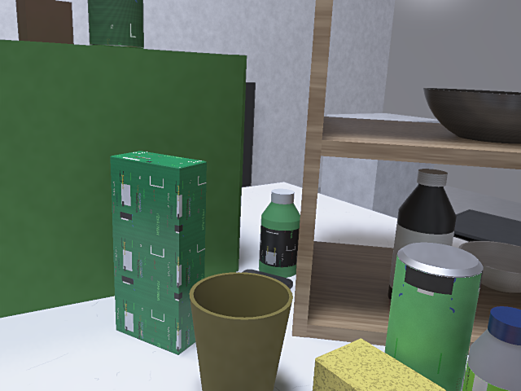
What's the camera's distance to the can at 434,311?
(A) 36.6 cm
(B) 60.6 cm
(C) 165.7 cm
(D) 100.2 cm

A

what depth is the cup at 237,340 at
(A) 33.7 cm
(B) 11.1 cm
(C) 6.4 cm
(D) 19.4 cm

A

How much distance separates the camera from the cube at 45,21?
(A) 54.5 cm
(B) 98.3 cm

A

Any idea how far the cup at 237,340 is from the bottle at 279,235?
(A) 17.9 cm
(B) 43.0 cm
(C) 27.7 cm

C

Has the bottle at 279,235 got more than 30 cm of space between it and the camera?
(A) Yes
(B) No

A

depth from camera for the surface at 390,164
(A) 128.2 cm
(B) 215.0 cm
(C) 360.6 cm

B

